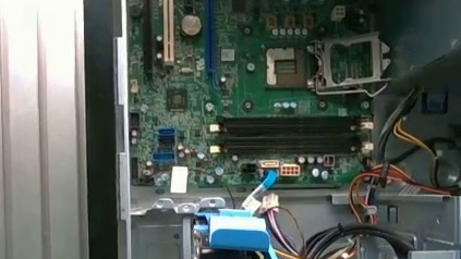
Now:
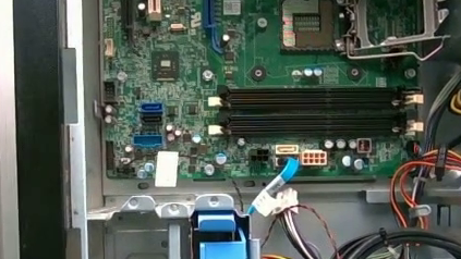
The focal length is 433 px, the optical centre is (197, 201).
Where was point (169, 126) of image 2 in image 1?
[180, 146]
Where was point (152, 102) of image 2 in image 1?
[166, 128]
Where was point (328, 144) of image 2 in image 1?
[301, 159]
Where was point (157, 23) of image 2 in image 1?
[170, 67]
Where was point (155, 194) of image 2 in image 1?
[168, 197]
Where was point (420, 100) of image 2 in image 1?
[370, 126]
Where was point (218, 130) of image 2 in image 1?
[217, 149]
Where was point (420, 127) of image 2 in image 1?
[371, 147]
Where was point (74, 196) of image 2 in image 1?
[122, 200]
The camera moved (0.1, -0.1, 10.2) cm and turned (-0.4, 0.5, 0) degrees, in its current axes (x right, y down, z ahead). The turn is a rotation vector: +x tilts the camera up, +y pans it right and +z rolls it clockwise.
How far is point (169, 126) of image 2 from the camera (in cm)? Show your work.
In image 1: (180, 146)
Lens distortion: small
Without the rotation = (180, 146) rotated by (0.4, -0.5, 0) degrees = (176, 143)
Disparity in y = 143 − 126 = 17 px
Pixels from centre = 143 − 201 = -58 px
Depth = (focal length × move down − pixels from centre × move ahead) / disparity = (433 × (-0.1) − (-58) × 10.2) / 17 = (-43.3 − (-591.6)) / 17 = 548.3 / 17 = 32.3 cm
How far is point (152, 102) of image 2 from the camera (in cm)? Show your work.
In image 1: (166, 128)
Lens distortion: small
Without the rotation = (166, 128) rotated by (0.4, -0.5, 0) degrees = (162, 125)
Disparity in y = 125 − 102 = 23 px
Pixels from centre = 125 − 201 = -76 px
Depth = (focal length × move down − pixels from centre × move ahead) / disparity = (433 × (-0.1) − (-76) × 10.2) / 23 = (-43.3 − (-775.2)) / 23 = 731.9 / 23 = 31.8 cm
